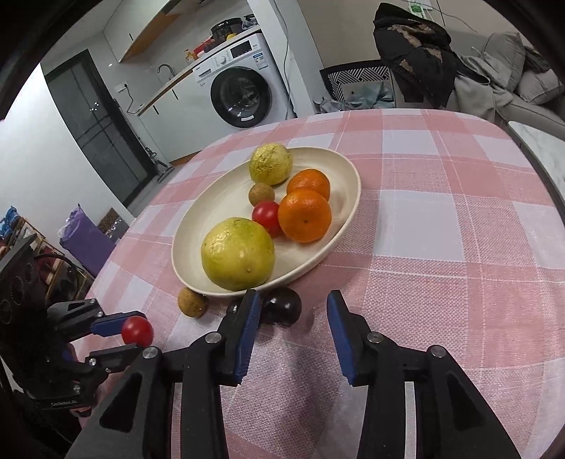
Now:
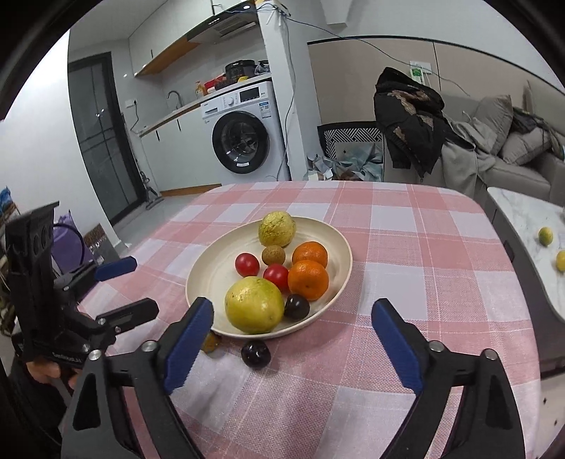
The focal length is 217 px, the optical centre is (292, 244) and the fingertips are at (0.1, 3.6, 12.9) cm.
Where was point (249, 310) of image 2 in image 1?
[221, 260]
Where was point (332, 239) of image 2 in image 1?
[336, 167]
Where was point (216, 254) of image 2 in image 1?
[207, 205]
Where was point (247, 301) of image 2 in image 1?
[219, 249]
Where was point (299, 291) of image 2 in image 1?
[295, 230]
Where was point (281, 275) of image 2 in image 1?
[272, 213]
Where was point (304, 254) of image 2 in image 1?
[298, 184]
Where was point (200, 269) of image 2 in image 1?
[190, 223]
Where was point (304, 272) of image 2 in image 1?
[296, 204]
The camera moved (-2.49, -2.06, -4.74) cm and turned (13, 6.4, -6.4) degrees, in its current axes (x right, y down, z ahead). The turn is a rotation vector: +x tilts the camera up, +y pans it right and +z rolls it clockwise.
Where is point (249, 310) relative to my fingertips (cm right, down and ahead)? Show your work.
Match in image 1: (221, 260)
Lens distortion: small
Without the rotation = (221, 260) rotated by (-13, -6.4, 6.4) degrees = (185, 303)
Parallax in x = 185 - 249 = -64 px
Pixels from centre = 185 - 292 = -107 px
Depth = (focal length * move right - pixels from centre * move ahead) / parallax = (217 * (-2.49) - (-107) * (-4.74)) / (-64) = (-540.33 - 507.18) / (-64) = -1047.51 / (-64) = 16.4 cm
Right of the camera ≈ -3.4 cm
Down from the camera ≈ 5.2 cm
Offset = (right, down, depth) - fingertips = (-3.4, 5.2, 16.4) - (0.1, 3.6, 12.9) = (-3.5, 1.6, 3.5) cm
Is that point where the fingertips would close? no
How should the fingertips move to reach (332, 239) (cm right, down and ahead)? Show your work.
Match in image 1: (336, 167)
Lens distortion: too large to triangulate
Depth by eye ≈ 27.9 cm
Right of the camera = (x - centre x) * depth / focal length = (332 - 292) * 27.9 / 217 = 5.1 cm
Down from the camera = (y - centre y) * depth / focal length = (239 - 244) * 27.9 / 217 = -0.6 cm
Offset = (right, down, depth) - fingertips = (5.1, -0.6, 27.9) - (0.1, 3.6, 12.9) = (5.0, -4.2, 15.0) cm
Is that point where the fingertips would close? no
